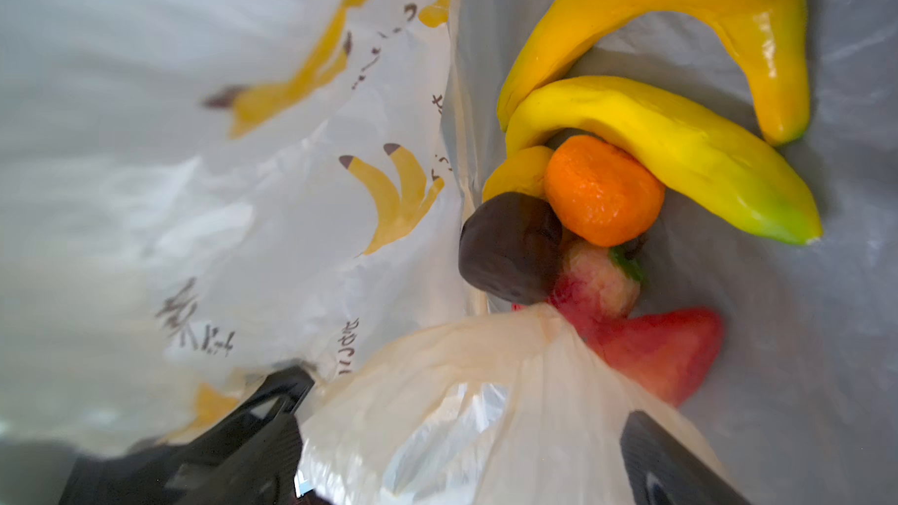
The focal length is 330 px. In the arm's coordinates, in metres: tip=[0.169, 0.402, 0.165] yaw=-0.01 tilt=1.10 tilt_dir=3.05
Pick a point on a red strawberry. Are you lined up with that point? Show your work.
Red strawberry: at (663, 346)
Going straight down, the gripper lands at: (739, 304)
Offset right in the image ≈ -0.009 m
Offset up in the image ≈ -0.017 m
Image right, in the arm's axes = (cos(yaw), sin(yaw)) = (cos(-0.01), sin(-0.01)) = (1.000, -0.010)
Image up, in the arm's axes = (-sin(yaw), cos(yaw)) = (0.010, 1.000)
Move = offset right × image right + offset up × image up = -0.009 × (1.000, -0.010) + (-0.017) × (0.010, 1.000) = (-0.009, -0.017) m
Target = tip + move = (0.169, 0.402) + (-0.009, -0.017) = (0.160, 0.385) m
Distance to move = √((-0.009)² + (-0.017)²) = 0.019 m
Lined up (within 0.02 m)? 0.019 < 0.02, so yes
